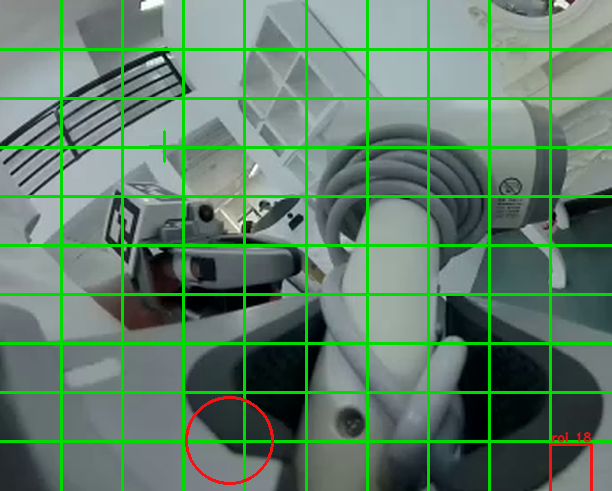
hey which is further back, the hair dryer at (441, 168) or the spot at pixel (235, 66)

spot at pixel (235, 66)

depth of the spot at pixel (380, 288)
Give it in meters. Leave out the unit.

0.09

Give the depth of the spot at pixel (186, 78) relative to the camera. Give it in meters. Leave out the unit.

3.11

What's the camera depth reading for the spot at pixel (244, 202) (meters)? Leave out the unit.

4.05

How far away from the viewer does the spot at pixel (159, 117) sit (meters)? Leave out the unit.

3.03

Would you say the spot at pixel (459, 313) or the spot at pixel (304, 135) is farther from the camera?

spot at pixel (304, 135)

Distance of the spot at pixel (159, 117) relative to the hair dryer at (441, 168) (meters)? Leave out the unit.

3.77

